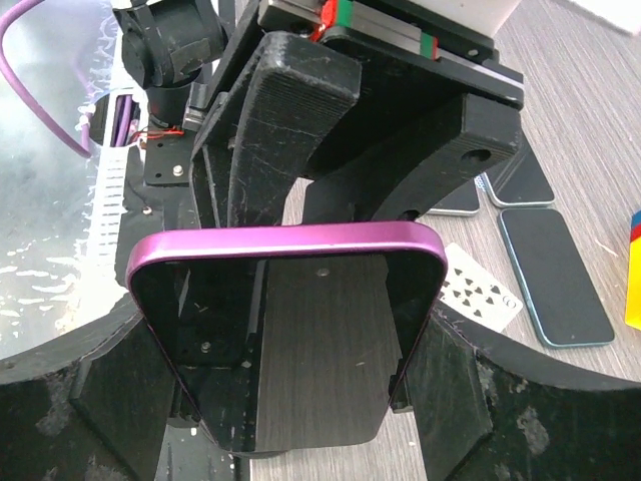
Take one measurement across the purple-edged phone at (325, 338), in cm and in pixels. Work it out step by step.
Real span ~ 7.0 cm
Edges: (160, 345), (419, 335)
Span in the image = sqrt((419 - 160)**2 + (345 - 335)**2) = 259 px
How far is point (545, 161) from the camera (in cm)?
49.7
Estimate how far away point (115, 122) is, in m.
0.477
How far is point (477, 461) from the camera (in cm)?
8.3
